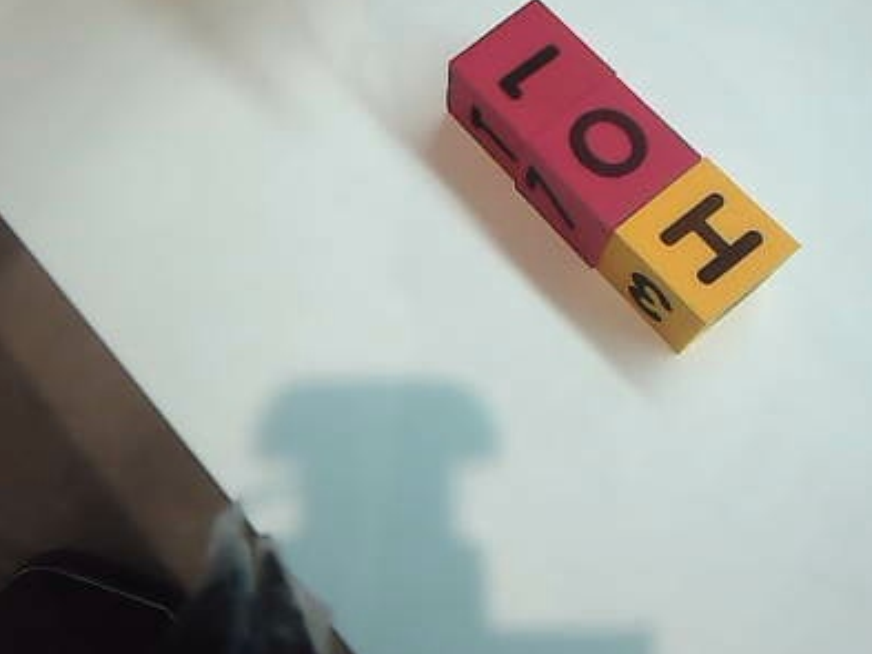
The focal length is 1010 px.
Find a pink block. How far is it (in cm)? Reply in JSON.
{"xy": [606, 156], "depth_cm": 39.2}
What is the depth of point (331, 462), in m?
0.42
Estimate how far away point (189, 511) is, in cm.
114.1
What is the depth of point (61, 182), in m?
0.48
